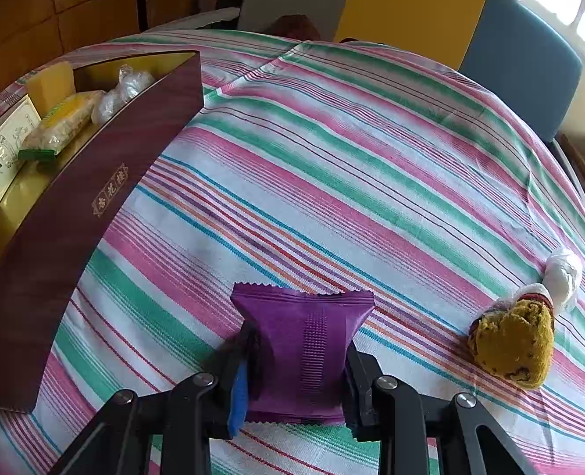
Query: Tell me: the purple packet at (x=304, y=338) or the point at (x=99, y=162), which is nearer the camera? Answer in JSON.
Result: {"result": "purple packet at (x=304, y=338)"}
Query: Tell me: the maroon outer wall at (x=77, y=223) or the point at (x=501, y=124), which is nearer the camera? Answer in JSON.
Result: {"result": "maroon outer wall at (x=77, y=223)"}
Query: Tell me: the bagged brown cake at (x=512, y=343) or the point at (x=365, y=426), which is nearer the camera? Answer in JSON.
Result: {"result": "point at (x=365, y=426)"}
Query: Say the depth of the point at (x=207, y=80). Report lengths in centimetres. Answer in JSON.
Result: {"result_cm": 25.2}
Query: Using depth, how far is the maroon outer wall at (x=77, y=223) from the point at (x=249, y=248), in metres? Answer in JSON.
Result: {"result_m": 0.095}
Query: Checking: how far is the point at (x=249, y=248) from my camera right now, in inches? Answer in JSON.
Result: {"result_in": 5.6}
